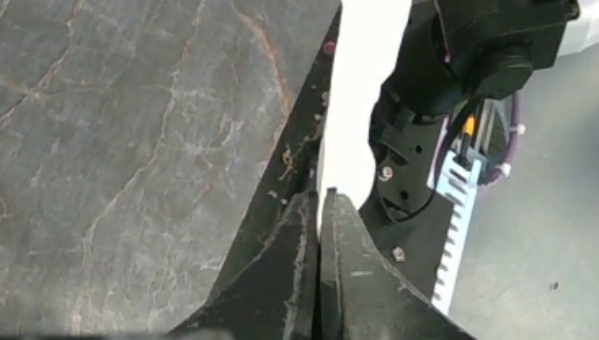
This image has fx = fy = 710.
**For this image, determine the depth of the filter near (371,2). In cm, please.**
12.2 cm

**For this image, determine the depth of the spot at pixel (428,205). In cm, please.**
49.1 cm

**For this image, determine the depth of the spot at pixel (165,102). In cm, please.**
42.6 cm

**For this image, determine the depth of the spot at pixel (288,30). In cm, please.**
49.1 cm

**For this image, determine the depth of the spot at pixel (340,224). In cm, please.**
11.8 cm

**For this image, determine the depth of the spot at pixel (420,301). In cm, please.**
8.8 cm

